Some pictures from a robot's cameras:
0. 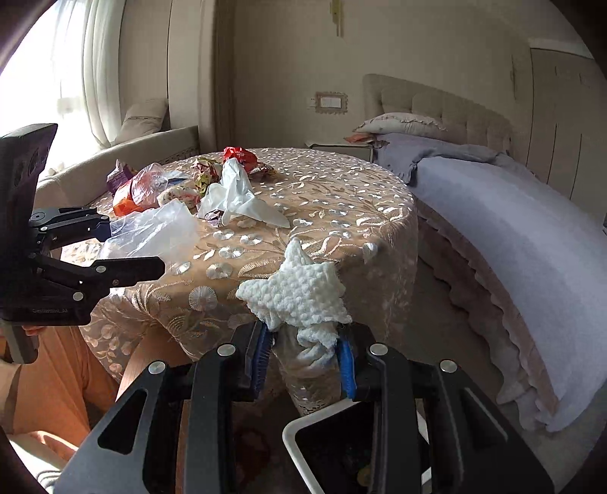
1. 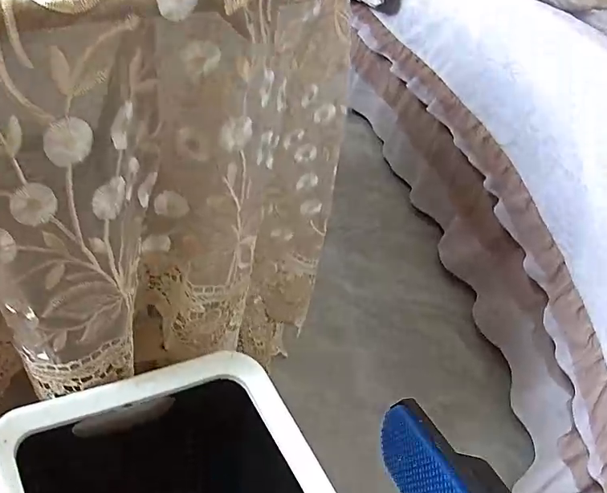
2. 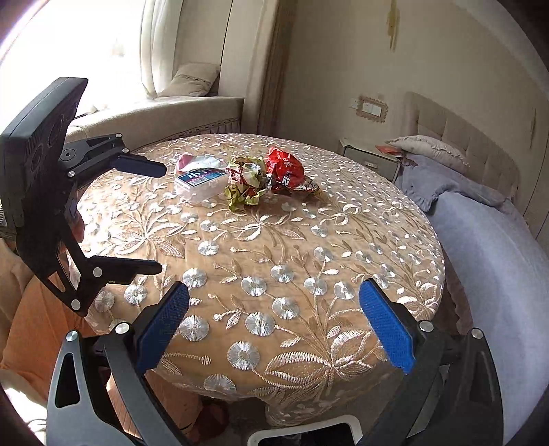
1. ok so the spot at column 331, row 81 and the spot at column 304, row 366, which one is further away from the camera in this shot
The spot at column 331, row 81
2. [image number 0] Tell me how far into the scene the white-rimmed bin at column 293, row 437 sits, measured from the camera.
26.2 cm
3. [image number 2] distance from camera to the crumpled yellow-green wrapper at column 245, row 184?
29.4 cm
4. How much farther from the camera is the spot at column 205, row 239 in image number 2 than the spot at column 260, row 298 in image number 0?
14.9 cm
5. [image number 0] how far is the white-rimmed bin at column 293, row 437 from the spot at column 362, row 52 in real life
229.4 cm
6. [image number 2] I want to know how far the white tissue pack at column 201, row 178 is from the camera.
30.6 cm
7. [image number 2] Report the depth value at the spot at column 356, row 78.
134.8 cm
